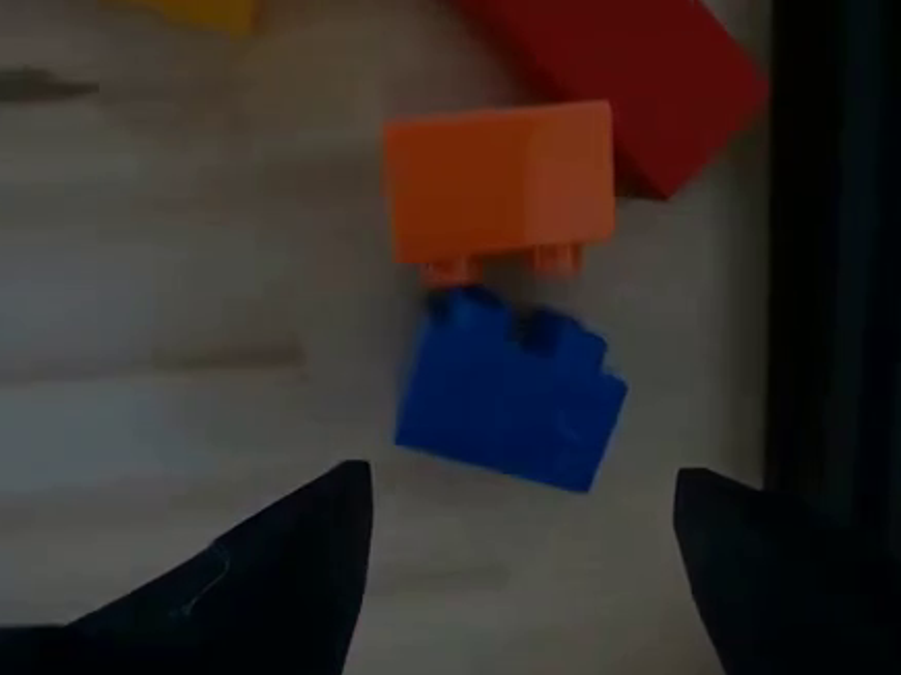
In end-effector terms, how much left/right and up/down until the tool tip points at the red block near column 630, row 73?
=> 0.6 inches right, 2.5 inches up
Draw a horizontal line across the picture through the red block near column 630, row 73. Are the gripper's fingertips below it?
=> yes
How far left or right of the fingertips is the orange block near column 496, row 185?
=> 0.3 inches left
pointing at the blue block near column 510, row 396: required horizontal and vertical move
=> 0.2 inches left, 0.6 inches up
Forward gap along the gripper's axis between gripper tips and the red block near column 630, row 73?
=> 0.8 inches
